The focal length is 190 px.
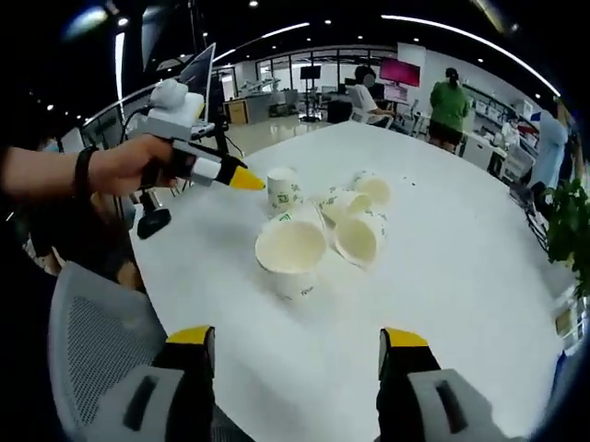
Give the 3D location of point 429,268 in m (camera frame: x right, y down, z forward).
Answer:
(0.219, 0.053, 0.262)

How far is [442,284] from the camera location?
238 millimetres

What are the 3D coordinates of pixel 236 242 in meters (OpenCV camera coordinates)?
(-0.104, 0.011, 0.329)

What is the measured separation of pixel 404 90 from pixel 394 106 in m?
0.305

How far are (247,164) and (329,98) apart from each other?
3.794 metres

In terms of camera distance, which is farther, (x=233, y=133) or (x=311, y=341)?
(x=233, y=133)

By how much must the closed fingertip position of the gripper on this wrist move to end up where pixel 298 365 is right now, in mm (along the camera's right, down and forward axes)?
(-9, 91, 58)

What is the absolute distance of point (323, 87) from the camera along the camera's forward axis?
3.375 m

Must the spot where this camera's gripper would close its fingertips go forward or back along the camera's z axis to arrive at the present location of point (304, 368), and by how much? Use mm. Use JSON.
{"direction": "forward", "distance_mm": 55}

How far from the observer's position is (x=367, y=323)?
215 mm

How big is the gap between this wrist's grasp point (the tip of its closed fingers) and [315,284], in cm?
13.6

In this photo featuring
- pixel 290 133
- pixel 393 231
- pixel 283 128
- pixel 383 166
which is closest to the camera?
pixel 393 231

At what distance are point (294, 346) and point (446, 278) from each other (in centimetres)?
26.1

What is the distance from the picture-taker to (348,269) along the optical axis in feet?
0.908

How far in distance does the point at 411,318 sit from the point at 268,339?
0.189m

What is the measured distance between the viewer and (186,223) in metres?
0.381

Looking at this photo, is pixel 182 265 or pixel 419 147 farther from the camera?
pixel 419 147

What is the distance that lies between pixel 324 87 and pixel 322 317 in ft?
15.407

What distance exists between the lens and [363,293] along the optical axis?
0.246 metres

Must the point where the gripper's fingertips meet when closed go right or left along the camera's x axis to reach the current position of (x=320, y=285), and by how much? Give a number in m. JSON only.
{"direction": "right", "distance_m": 0.022}

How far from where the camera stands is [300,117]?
12.994ft

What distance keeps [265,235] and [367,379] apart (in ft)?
0.670

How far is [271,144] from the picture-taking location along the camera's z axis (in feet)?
8.610

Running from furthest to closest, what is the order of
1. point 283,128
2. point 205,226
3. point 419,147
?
point 283,128 → point 419,147 → point 205,226

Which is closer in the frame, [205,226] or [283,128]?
[205,226]

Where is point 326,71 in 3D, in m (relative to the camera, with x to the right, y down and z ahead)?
(0.772, -4.153, 3.499)

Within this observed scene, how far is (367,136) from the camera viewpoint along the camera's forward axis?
754 mm
